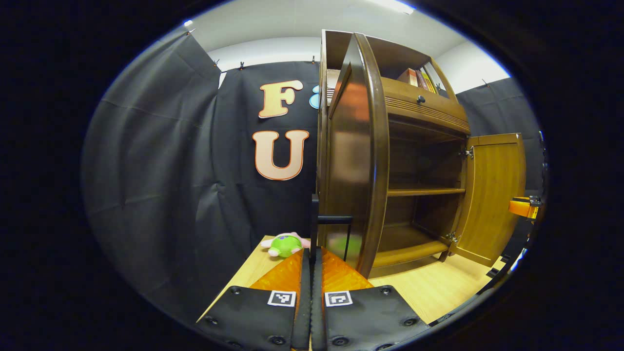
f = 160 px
Q1. What depth does the camera see the point at (x=183, y=188) at?
A1. approx. 55.5 centimeters

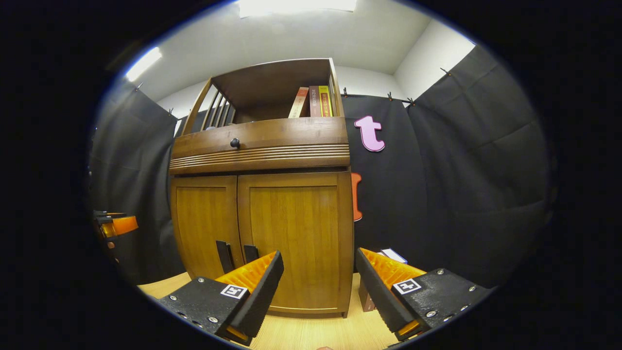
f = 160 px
Q2. What depth does the camera see the point at (x=257, y=129) at?
A2. approx. 39.3 centimeters

